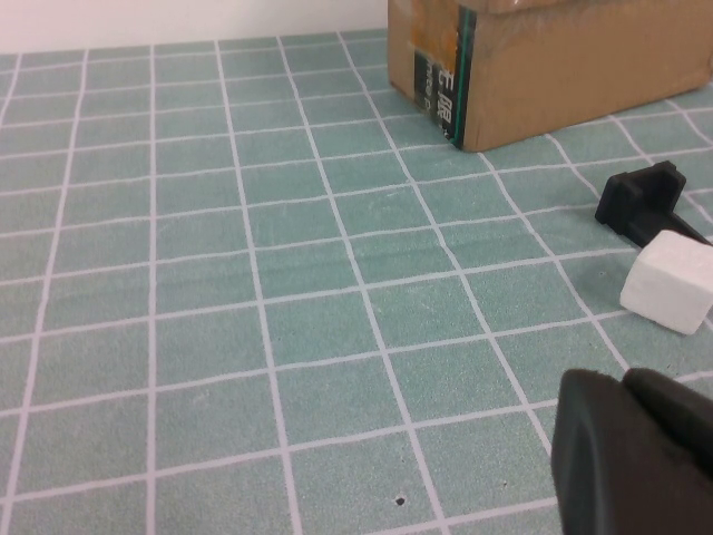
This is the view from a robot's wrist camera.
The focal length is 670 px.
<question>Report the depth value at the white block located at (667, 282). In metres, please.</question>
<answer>0.287 metres</answer>
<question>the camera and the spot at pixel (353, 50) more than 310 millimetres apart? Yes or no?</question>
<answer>Yes</answer>
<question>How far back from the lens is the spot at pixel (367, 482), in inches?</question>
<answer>9.6 inches</answer>
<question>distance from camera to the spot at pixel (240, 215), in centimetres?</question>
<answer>36.1 centimetres</answer>
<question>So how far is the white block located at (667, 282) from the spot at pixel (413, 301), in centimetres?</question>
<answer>10.8 centimetres</answer>
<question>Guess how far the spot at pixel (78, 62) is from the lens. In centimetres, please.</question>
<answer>49.9 centimetres</answer>
